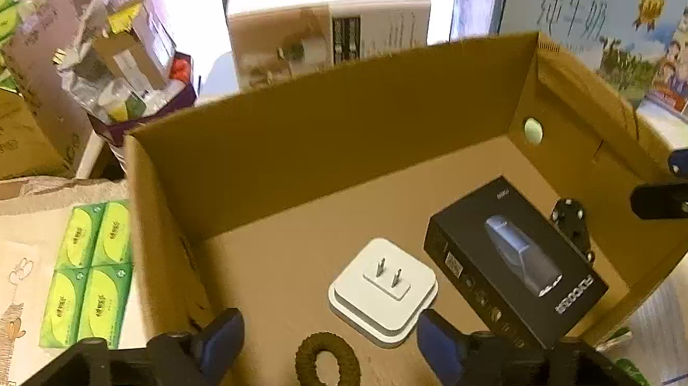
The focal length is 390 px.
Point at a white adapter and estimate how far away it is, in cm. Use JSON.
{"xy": [381, 293], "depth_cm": 24.8}
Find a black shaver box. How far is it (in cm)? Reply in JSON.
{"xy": [523, 277], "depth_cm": 23.1}
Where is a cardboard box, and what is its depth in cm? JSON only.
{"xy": [598, 1], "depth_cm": 27.2}
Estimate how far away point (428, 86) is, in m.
0.27
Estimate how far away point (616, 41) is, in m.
0.31
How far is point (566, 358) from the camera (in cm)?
7.7
